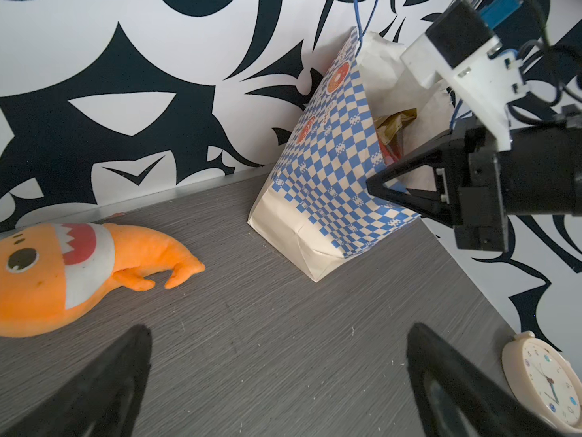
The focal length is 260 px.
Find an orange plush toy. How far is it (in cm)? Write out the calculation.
Pixel: (35, 281)
Edges: (37, 225), (72, 321)
Size in pixels = sqrt((72 - 37)^2 + (321 - 225)^2) = 102 px
True size ≈ 10.0 cm
Depth = focal length * true size / size in pixels = 260 * 10.0 / 102 = 25.5 cm
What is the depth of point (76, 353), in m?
0.299
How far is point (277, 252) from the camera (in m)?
0.459
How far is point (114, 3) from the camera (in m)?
0.255
